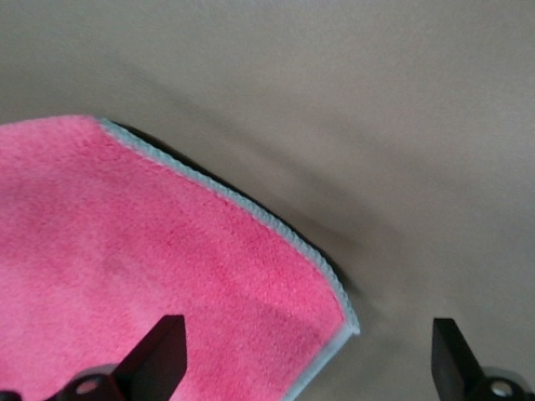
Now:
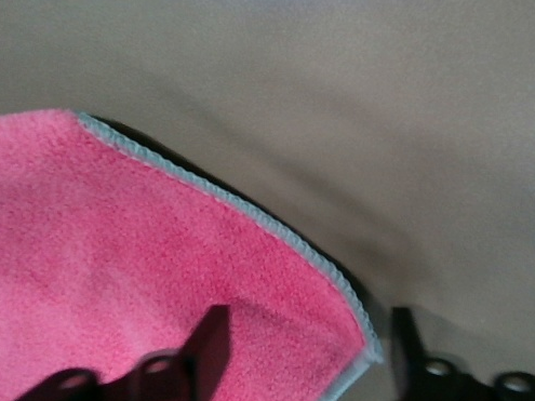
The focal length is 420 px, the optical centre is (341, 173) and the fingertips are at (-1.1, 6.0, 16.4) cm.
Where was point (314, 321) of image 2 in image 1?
[301, 302]
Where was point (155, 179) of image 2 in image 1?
[165, 177]
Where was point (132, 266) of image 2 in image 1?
[141, 253]
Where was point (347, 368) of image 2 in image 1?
[328, 342]
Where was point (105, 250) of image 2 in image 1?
[117, 239]
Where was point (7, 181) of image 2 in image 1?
[34, 176]
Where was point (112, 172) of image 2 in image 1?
[129, 170]
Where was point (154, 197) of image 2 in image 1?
[163, 192]
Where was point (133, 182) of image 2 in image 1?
[146, 179]
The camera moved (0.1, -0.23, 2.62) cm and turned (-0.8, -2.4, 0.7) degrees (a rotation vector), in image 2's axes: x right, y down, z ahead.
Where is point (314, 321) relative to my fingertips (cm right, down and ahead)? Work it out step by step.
Same point in image 1: (301, 302)
Lens distortion: small
With the camera's turn undone = (301, 302) rotated by (0.8, 2.4, -0.7) degrees = (320, 296)
Shift in y = 296 − 321 = -25 px
Pixels from centre = 296 − 173 = 123 px
Depth = (focal length × move down − pixels from centre × move ahead) / shift = (420 × (-0.23) − 123 × 2.62) / (-25) = (-96.6 − 322.26) / (-25) = -418.86 / (-25) = 16.8 cm
Right of the camera = (x − centre x) × depth / focal length = (314 − 341) × 16.8 / 420 = -1.1 cm
Down from the camera = (y − centre y) × depth / focal length = (321 − 173) × 16.8 / 420 = 5.9 cm
Offset = (right, down, depth) − fingertips = (-1.1, 5.9, 16.8) − (-1.1, 6.0, 16.4) = (0.0, -0.1, 0.4) cm
Would closing now pinch that exact spot? yes
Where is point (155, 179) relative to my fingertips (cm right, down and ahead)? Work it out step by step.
Same point in image 1: (165, 177)
Lens distortion: small
With the camera's turn undone = (165, 177) rotated by (0.8, 2.4, -0.7) degrees = (185, 173)
Shift in x = 185 − 155 = 30 px
Pixels from centre = 185 − 341 = -156 px
Depth = (focal length × move right − pixels from centre × move ahead) / shift = (420 × 0.1 − (-156) × 2.62) / 30 = (42 − (-408.72)) / 30 = 450.72 / 30 = 15.0 cm
Right of the camera = (x − centre x) × depth / focal length = (155 − 341) × 15.0 / 420 = -6.6 cm
Down from the camera = (y − centre y) × depth / focal length = (179 − 173) × 15.0 / 420 = 0.2 cm
Offset = (right, down, depth) − fingertips = (-6.6, 0.2, 15.0) − (-1.1, 6.0, 16.4) = (-5.5, -5.8, -1.4) cm
Would closing now pinch that exact spot? no
